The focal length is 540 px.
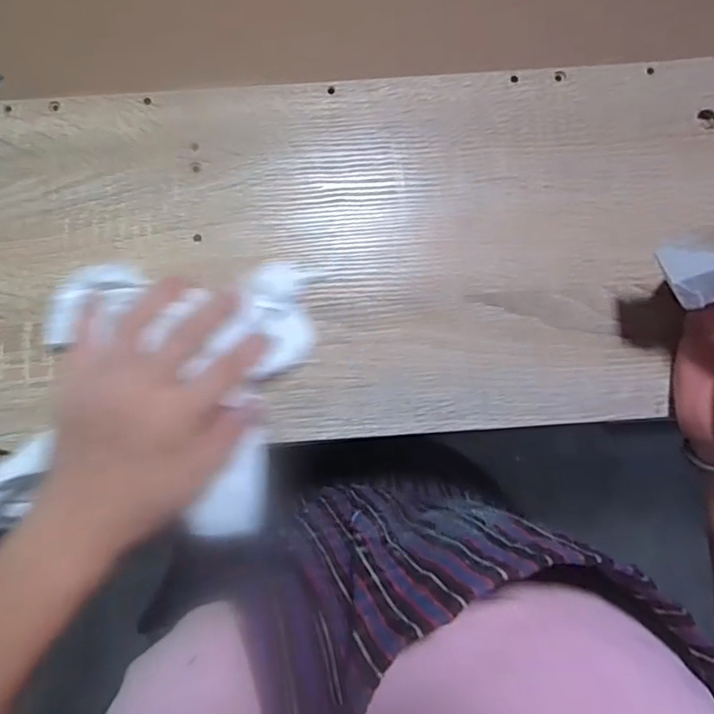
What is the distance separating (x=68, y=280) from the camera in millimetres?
316

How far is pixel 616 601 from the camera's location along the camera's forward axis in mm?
282

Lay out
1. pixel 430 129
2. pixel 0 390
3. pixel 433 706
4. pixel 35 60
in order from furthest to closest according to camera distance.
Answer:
pixel 35 60
pixel 430 129
pixel 0 390
pixel 433 706

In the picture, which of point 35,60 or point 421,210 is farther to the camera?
point 35,60

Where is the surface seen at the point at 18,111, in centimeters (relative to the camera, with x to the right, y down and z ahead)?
(-23.1, -16.7, 31.8)

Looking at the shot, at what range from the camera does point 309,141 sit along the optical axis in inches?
13.49

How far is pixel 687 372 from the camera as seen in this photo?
1.150ft

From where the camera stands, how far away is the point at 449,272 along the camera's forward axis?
353mm

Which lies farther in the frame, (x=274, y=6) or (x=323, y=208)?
(x=274, y=6)

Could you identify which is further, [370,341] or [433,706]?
[370,341]

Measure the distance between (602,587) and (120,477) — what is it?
0.24m

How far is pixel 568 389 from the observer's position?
0.36 metres

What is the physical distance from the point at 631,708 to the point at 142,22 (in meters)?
0.78

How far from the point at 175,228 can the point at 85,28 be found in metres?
0.48

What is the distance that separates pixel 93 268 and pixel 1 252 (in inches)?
2.49

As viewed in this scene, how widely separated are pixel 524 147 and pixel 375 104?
0.343ft

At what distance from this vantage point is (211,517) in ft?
1.01

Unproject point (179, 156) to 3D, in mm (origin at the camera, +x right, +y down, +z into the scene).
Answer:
(-120, -137, 333)

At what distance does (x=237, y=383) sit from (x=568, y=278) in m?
0.22

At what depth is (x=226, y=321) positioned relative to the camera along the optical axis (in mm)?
318

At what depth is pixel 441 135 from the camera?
0.35 metres

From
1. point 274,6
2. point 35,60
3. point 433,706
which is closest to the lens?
point 433,706

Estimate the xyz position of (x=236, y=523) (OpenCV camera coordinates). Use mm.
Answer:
(-69, 88, 314)
